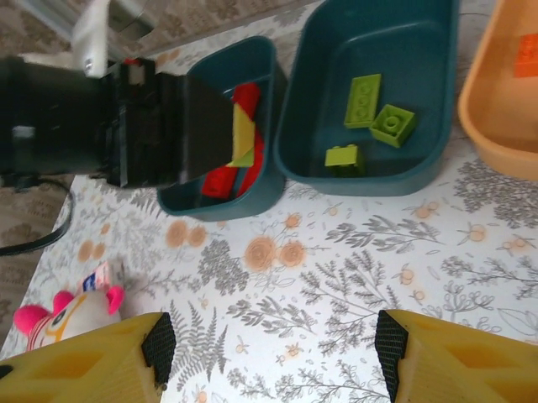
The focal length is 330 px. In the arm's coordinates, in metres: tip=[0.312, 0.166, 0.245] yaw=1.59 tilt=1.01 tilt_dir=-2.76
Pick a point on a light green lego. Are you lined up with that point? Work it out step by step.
Light green lego: at (361, 101)
Spot straight below the gripper: (412, 351)
Error right in the image: about 0.001 m
Error up in the image: about 0.260 m
Image right, in the arm's axes = (cos(yaw), sin(yaw)) = (cos(1.59), sin(1.59)) = (-0.019, 1.000)
Image up, in the arm's axes = (-sin(yaw), cos(yaw)) = (-1.000, -0.019)
Move = error right * image right + error up * image up = 0.001 * (-0.019, 1.000) + 0.260 * (-1.000, -0.019) = (-0.260, -0.004) m
Goal = tip + move = (0.312, 0.166) + (-0.260, -0.004) = (0.052, 0.162) m
Length of the move = sqrt((-0.260)^2 + (-0.004)^2) = 0.260 m
Lined up (within 0.02 m)? 0.260 >= 0.02, so no
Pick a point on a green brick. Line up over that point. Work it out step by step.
Green brick: at (395, 123)
Spot straight below the gripper: (412, 351)
Error right in the image: about 0.030 m (measured parallel to the ground, though from here the point appears left of the landing spot)
Error up in the image: about 0.210 m
Image right, in the arm's axes = (cos(yaw), sin(yaw)) = (cos(1.59), sin(1.59)) = (-0.019, 1.000)
Image up, in the arm's axes = (-sin(yaw), cos(yaw)) = (-1.000, -0.019)
Move = error right * image right + error up * image up = 0.030 * (-0.019, 1.000) + 0.210 * (-1.000, -0.019) = (-0.211, 0.026) m
Goal = tip + move = (0.312, 0.166) + (-0.211, 0.026) = (0.101, 0.192) m
Length of the move = sqrt((-0.211)^2 + 0.026^2) = 0.213 m
Lined up already (within 0.02 m)? 0.213 >= 0.02, so no
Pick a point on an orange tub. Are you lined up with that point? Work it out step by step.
Orange tub: at (498, 107)
Spot straight below the gripper: (412, 351)
Error right in the image: about 0.119 m
Error up in the image: about 0.203 m
Image right, in the arm's axes = (cos(yaw), sin(yaw)) = (cos(1.59), sin(1.59)) = (-0.019, 1.000)
Image up, in the arm's axes = (-sin(yaw), cos(yaw)) = (-1.000, -0.019)
Move = error right * image right + error up * image up = 0.119 * (-0.019, 1.000) + 0.203 * (-1.000, -0.019) = (-0.205, 0.115) m
Goal = tip + move = (0.312, 0.166) + (-0.205, 0.115) = (0.107, 0.281) m
Length of the move = sqrt((-0.205)^2 + 0.115^2) = 0.235 m
Lined up (within 0.02 m)? 0.235 >= 0.02, so no
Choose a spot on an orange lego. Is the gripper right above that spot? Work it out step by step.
Orange lego: at (525, 49)
Spot straight below the gripper: (412, 351)
Error right in the image: about 0.151 m
Error up in the image: about 0.240 m
Image right, in the arm's axes = (cos(yaw), sin(yaw)) = (cos(1.59), sin(1.59)) = (-0.019, 1.000)
Image up, in the arm's axes = (-sin(yaw), cos(yaw)) = (-1.000, -0.019)
Move = error right * image right + error up * image up = 0.151 * (-0.019, 1.000) + 0.240 * (-1.000, -0.019) = (-0.243, 0.146) m
Goal = tip + move = (0.312, 0.166) + (-0.243, 0.146) = (0.069, 0.312) m
Length of the move = sqrt((-0.243)^2 + 0.146^2) = 0.283 m
Lined up (within 0.02 m)? 0.283 >= 0.02, so no
